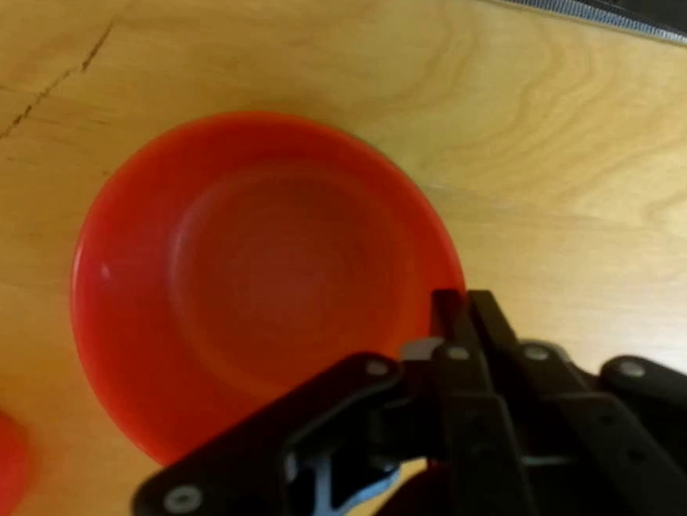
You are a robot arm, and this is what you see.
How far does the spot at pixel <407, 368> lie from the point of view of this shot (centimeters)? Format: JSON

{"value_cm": 12.9}

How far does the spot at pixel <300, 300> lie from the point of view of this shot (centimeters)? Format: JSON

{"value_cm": 21.7}

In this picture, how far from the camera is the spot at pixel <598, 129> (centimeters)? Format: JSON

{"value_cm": 21.2}

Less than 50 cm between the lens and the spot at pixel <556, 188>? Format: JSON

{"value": true}

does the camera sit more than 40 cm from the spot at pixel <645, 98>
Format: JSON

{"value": false}

